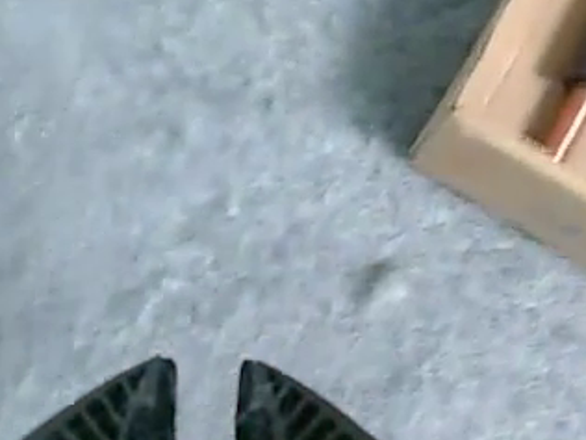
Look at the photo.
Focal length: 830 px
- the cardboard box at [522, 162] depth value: 21.8 cm.
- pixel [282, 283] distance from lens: 25.7 cm.
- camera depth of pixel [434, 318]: 25.7 cm.
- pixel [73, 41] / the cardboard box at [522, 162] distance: 14.6 cm.
